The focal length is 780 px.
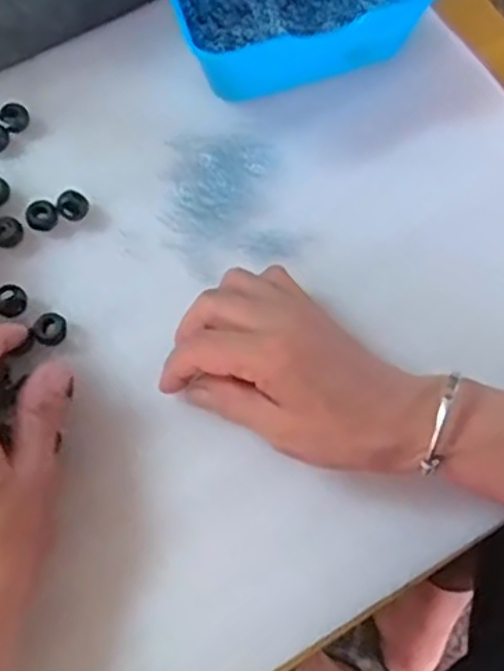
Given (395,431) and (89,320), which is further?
(89,320)

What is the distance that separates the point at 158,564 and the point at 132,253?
16.7 cm

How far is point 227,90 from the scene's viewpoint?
1.504 ft

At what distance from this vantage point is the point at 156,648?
39.6cm

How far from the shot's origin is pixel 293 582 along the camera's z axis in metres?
0.404

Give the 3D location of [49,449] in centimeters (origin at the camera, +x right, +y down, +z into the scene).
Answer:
(-9.5, 5.3, 37.1)

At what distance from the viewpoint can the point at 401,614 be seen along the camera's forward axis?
75.0 cm

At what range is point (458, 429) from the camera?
0.365 m

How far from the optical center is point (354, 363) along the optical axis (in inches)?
14.63

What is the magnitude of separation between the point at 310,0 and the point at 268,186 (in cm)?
13.1

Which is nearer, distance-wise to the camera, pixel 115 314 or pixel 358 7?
pixel 115 314

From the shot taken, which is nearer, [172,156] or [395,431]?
[395,431]

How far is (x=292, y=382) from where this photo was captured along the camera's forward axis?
14.29 inches

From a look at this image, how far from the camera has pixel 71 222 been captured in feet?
1.461

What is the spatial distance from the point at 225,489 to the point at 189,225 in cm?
14.7

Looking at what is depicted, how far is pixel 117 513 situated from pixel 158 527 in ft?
0.074

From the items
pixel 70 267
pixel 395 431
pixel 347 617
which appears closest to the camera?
pixel 395 431

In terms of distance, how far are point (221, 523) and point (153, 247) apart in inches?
6.07

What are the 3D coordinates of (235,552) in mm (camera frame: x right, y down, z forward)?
(-9, 111, 408)

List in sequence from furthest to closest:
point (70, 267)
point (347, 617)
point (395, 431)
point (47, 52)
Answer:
point (47, 52) → point (70, 267) → point (347, 617) → point (395, 431)

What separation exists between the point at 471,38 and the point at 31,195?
0.985 feet

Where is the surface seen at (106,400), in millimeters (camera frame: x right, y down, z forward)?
(-78, 35, 421)

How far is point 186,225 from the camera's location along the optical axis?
44.3 cm
